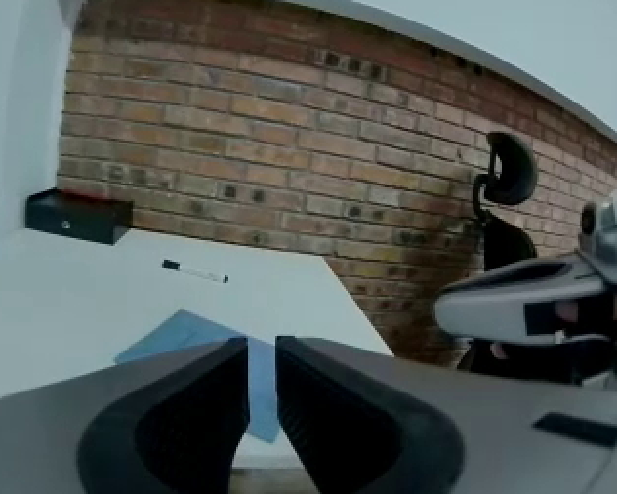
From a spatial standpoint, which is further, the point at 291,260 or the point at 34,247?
the point at 291,260

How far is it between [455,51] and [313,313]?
0.817 m

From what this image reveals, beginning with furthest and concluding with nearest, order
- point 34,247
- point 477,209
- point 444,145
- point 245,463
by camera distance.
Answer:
point 444,145
point 477,209
point 34,247
point 245,463

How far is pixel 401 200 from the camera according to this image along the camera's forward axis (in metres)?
0.908

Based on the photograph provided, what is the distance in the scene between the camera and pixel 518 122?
3.078ft

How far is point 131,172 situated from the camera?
0.683 meters

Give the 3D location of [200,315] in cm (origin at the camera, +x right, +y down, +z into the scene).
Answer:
(-17.7, 11.8, 47.3)

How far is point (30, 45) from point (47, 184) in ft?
1.226

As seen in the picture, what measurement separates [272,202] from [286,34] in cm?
46.8

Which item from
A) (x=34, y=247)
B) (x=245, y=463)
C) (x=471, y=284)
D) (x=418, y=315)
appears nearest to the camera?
(x=471, y=284)

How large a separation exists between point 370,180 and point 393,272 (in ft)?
1.048

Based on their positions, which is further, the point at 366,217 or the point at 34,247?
the point at 366,217

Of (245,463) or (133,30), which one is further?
(133,30)

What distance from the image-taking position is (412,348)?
3.729ft

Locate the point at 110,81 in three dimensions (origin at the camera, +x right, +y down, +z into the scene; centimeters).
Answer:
(-51.5, -42.9, 58.6)

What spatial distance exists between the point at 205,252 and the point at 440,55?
35.92 inches

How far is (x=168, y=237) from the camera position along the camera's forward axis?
745 mm

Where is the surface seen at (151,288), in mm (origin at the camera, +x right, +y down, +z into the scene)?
(-285, 84, 499)

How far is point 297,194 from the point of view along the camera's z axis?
819mm

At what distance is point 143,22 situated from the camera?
1.820 feet

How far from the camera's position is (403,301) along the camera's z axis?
1.039 meters

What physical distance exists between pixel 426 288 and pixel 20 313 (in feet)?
3.623

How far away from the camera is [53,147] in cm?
58.8
